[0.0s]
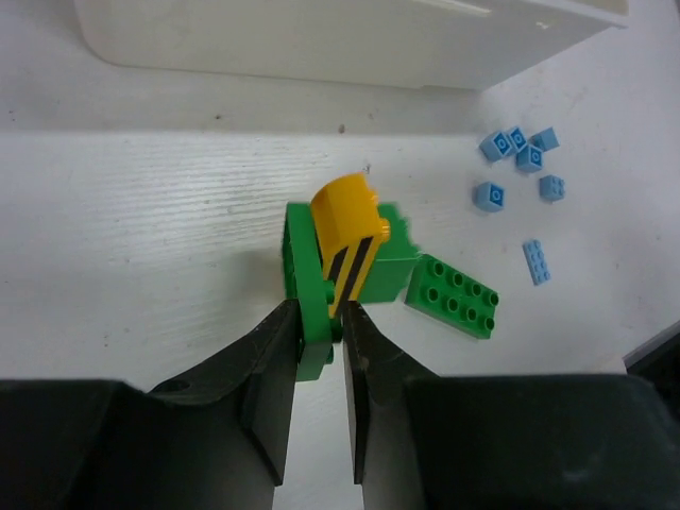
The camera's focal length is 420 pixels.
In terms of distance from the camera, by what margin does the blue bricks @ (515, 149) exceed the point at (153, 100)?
0.113 metres
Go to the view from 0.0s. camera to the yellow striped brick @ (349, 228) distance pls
0.146 metres
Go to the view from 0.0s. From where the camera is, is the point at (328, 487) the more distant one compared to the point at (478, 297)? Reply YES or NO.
NO
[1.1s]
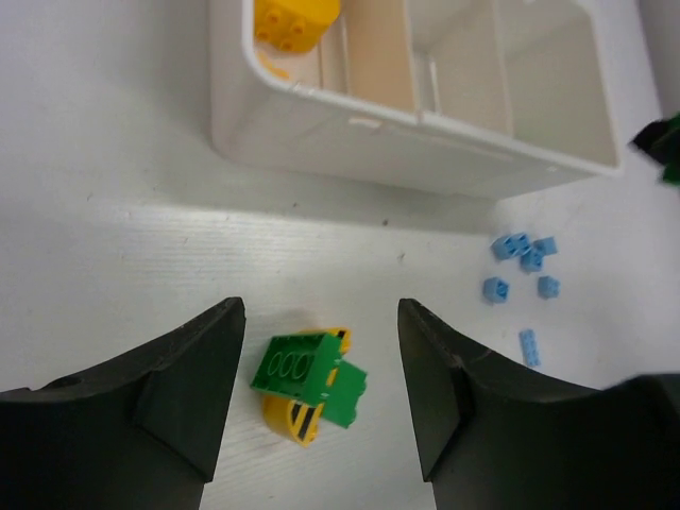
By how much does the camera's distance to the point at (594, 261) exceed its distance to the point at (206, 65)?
0.201 metres
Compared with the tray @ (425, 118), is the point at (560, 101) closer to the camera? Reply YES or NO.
NO
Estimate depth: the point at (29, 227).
0.181 metres
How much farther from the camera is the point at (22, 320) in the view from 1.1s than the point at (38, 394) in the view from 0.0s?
0.142 metres
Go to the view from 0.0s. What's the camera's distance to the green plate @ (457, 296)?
0.249 metres
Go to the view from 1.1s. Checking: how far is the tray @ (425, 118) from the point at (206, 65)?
0.136 metres
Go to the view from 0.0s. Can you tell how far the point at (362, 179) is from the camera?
0.156 metres
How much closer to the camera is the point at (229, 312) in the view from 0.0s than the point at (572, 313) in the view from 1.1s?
0.211 metres
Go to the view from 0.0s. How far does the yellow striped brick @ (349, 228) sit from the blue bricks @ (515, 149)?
0.209 metres
